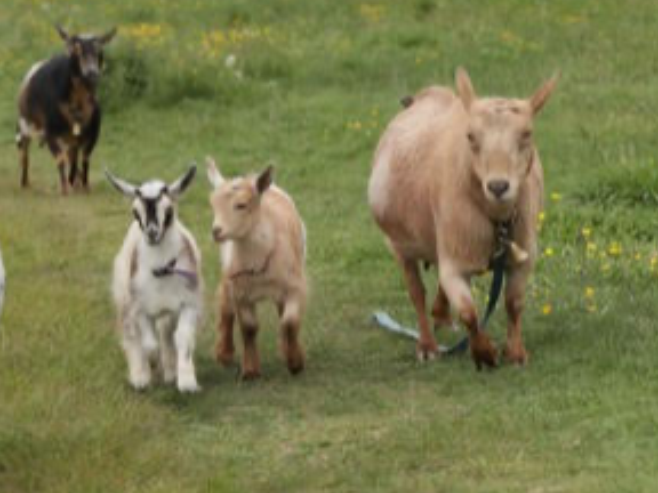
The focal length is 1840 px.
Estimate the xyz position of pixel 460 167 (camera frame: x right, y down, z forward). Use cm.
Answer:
(75, -45, 1052)

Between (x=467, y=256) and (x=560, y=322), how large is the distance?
107 cm

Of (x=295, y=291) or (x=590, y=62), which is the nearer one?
(x=295, y=291)

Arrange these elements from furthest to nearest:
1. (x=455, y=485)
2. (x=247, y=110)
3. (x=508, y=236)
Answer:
(x=247, y=110) > (x=508, y=236) > (x=455, y=485)

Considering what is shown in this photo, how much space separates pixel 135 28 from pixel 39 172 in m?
7.89

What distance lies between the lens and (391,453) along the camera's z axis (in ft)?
28.9

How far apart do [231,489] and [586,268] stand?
4936 mm

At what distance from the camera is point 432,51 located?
893 inches

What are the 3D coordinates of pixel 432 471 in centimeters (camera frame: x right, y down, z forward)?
(48, 103, 848)

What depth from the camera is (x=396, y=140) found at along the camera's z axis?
11.6 metres

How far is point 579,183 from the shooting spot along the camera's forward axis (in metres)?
15.0

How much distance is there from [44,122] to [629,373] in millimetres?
9073

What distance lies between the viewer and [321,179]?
16806 millimetres

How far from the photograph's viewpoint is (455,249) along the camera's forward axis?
34.2ft

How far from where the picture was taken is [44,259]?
14062 millimetres

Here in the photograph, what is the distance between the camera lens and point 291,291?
10584 millimetres

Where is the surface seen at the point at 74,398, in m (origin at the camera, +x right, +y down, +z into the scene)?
(-1.37, 0.81, 9.83)

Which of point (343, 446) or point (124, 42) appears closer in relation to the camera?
point (343, 446)

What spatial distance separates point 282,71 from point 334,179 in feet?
18.3

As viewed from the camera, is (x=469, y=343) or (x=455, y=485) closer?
(x=455, y=485)

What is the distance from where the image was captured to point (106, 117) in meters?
20.7

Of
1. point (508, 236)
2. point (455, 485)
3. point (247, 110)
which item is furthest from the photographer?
point (247, 110)

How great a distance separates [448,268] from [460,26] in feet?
46.9
